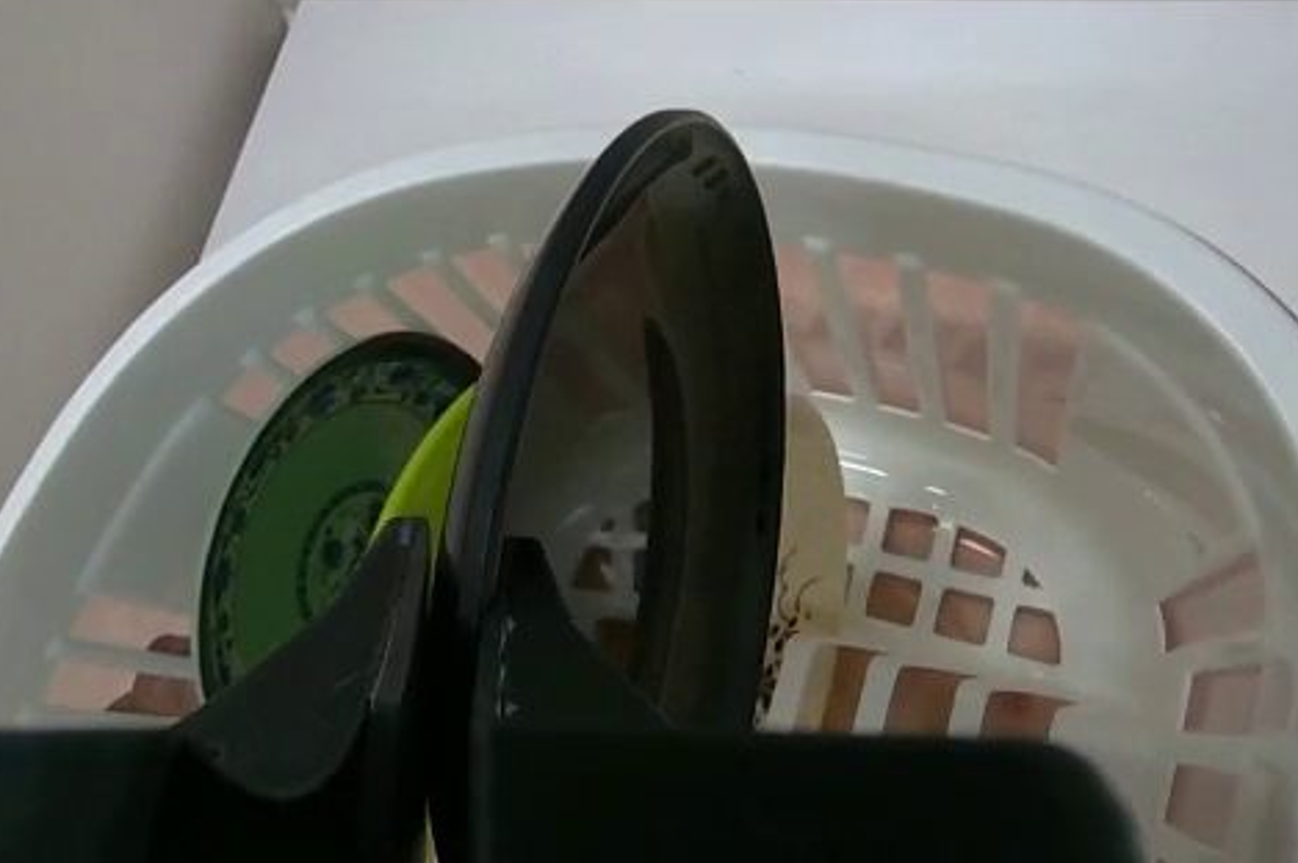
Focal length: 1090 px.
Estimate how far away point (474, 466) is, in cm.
11.9
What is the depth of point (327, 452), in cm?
33.2
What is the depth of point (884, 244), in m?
0.251
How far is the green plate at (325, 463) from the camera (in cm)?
32.0
